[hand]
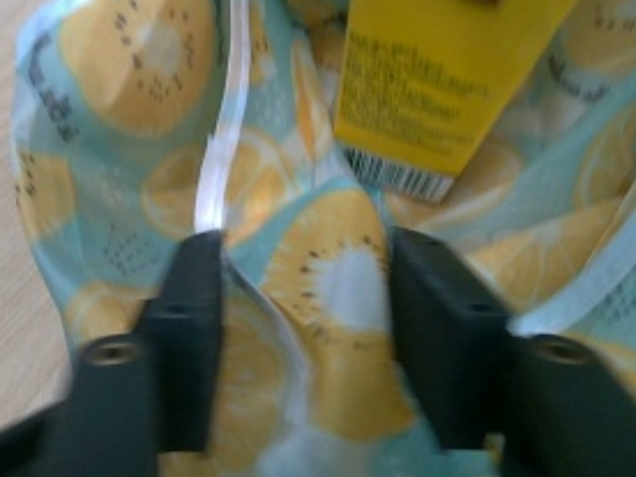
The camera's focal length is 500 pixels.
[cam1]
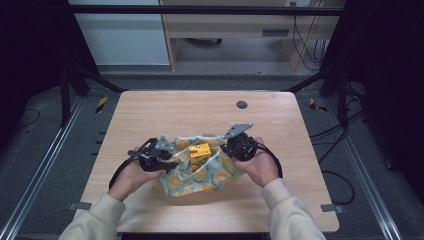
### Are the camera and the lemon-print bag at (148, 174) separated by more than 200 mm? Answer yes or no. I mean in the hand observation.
no

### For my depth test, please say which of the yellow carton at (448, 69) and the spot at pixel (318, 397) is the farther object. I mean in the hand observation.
yellow carton at (448, 69)

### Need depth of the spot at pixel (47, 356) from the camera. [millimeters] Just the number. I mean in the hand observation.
157

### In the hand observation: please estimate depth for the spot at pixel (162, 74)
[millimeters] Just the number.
124

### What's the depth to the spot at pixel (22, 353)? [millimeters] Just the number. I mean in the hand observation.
157

